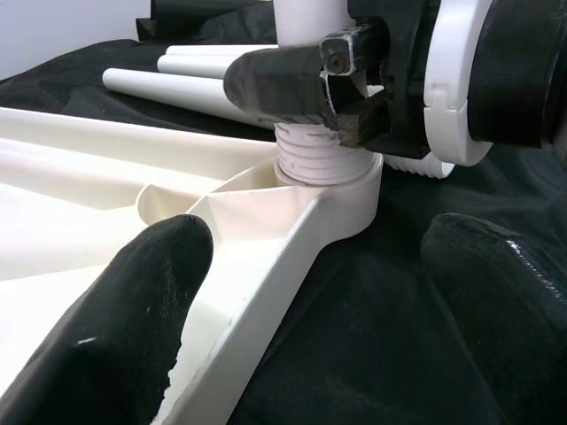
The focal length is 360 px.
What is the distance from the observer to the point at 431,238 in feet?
0.305

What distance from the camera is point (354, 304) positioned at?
0.545 feet

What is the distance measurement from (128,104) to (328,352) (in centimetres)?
30.7

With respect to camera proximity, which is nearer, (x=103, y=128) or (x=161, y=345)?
(x=161, y=345)

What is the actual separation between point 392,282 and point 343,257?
0.093 feet

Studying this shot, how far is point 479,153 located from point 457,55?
0.119 ft

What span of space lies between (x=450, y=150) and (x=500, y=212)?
0.111m

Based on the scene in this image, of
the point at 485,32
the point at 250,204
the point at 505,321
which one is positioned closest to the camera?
the point at 505,321

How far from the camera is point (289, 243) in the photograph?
0.143 metres

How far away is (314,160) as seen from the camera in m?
0.161

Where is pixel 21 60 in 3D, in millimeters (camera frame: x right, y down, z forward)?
(-378, -217, 510)

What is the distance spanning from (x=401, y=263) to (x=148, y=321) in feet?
0.470

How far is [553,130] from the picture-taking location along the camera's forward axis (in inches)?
3.84

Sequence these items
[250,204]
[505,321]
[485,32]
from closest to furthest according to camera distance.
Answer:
1. [505,321]
2. [485,32]
3. [250,204]

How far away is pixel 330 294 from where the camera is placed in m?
0.172

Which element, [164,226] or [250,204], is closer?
[164,226]

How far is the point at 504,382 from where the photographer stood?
6.7 centimetres

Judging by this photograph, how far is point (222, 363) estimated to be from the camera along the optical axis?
11.0cm

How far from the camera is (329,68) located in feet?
0.344

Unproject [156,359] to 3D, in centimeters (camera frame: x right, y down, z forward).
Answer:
(-2.4, 2.7, 6.7)

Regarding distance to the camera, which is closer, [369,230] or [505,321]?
[505,321]

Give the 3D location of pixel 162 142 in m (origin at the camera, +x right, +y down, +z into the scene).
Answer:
(-0.074, -0.042, 0.212)
